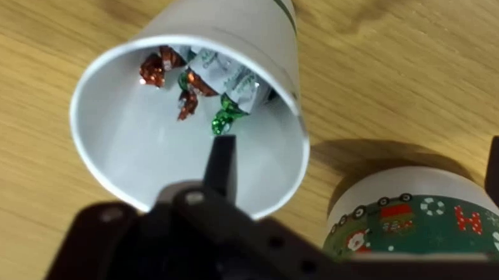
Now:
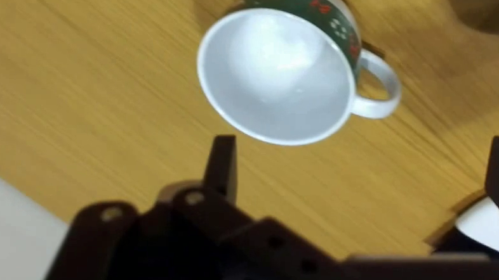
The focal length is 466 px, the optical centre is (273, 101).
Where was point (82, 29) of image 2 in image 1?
hidden
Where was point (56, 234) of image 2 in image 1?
out of view
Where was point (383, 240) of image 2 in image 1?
out of view
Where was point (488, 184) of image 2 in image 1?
on the gripper
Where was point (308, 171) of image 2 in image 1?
out of view
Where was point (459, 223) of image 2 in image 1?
out of view
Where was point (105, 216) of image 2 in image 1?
on the gripper
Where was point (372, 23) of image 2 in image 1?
out of view
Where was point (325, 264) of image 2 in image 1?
on the gripper
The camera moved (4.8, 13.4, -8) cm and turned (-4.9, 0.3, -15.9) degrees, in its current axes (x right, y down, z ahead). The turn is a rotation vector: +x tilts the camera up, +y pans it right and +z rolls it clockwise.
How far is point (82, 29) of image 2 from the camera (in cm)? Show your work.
Same point in image 1: hidden, so can't triangulate
Depth ~ 48.5 cm
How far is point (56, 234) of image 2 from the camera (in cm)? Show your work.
Same point in image 1: out of view, so can't triangulate
Depth ~ 71.4 cm
